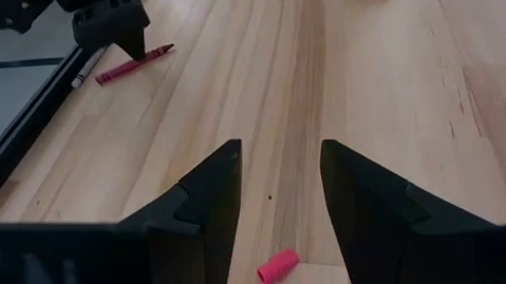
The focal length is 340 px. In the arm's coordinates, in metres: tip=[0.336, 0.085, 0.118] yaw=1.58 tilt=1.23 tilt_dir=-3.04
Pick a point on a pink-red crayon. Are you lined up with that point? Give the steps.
Pink-red crayon: pixel (131, 65)
Where the gripper would land if it went straight down: below the image
Offset right in the image ≈ -0.180 m
Offset up in the image ≈ 0.244 m
Image right, in the arm's axes = (cos(yaw), sin(yaw)) = (cos(1.58), sin(1.58)) = (-0.009, 1.000)
Image up, in the arm's axes = (-sin(yaw), cos(yaw)) = (-1.000, -0.009)
Move = offset right × image right + offset up × image up = -0.180 × (-0.009, 1.000) + 0.244 × (-1.000, -0.009) = (-0.242, -0.182) m
Target = tip + move = (0.336, 0.085) + (-0.242, -0.182) = (0.094, -0.097) m
Distance to move = √((-0.242)² + (-0.182)²) = 0.303 m
Lined up (within 0.02 m)? 0.303 ≥ 0.02, so no
